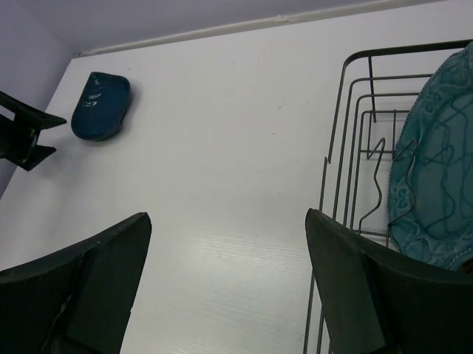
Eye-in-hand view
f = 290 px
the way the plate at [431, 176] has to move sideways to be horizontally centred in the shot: left.
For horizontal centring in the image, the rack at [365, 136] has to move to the left.
